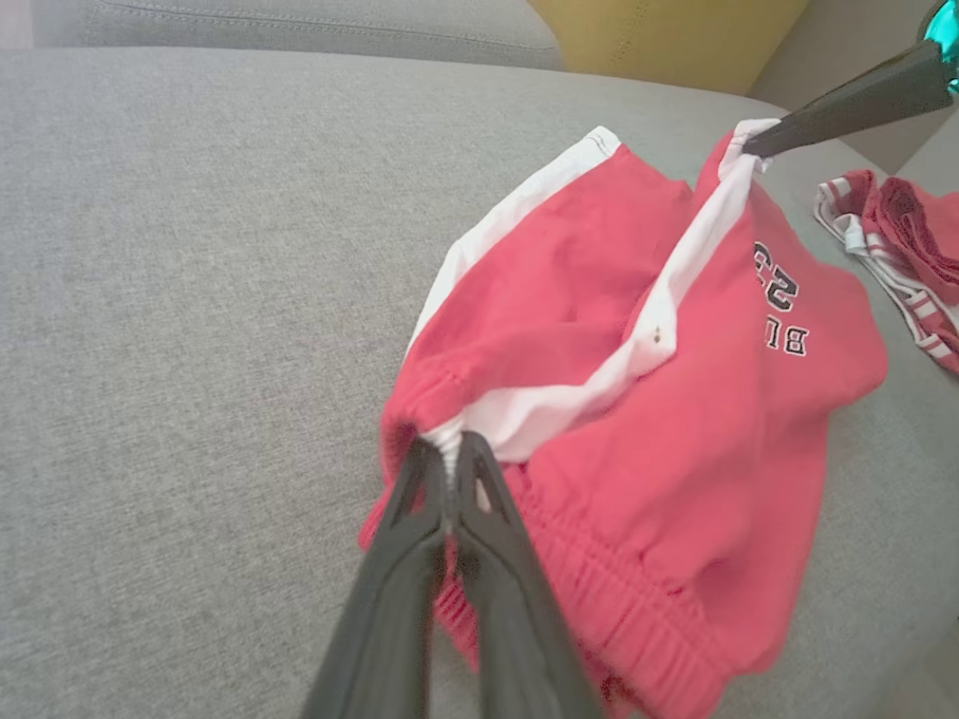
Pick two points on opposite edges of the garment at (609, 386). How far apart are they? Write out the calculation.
True size ≈ 16.2 cm
Edges: (422, 316), (824, 467)
Size in pixels = √((824 − 422)² + (467 − 316)²) = 429 px
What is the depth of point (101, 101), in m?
0.242
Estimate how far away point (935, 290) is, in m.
0.325
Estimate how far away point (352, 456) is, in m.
0.164
